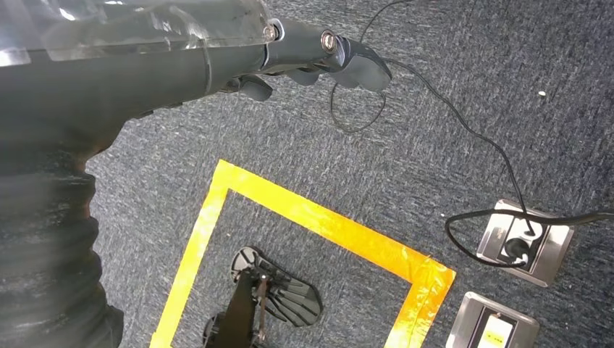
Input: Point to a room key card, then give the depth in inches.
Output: not in the image
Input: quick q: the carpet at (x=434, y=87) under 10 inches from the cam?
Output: no
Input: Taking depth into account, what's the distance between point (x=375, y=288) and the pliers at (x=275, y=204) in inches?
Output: no pliers in this image
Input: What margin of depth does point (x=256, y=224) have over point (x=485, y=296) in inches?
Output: 7.3 inches
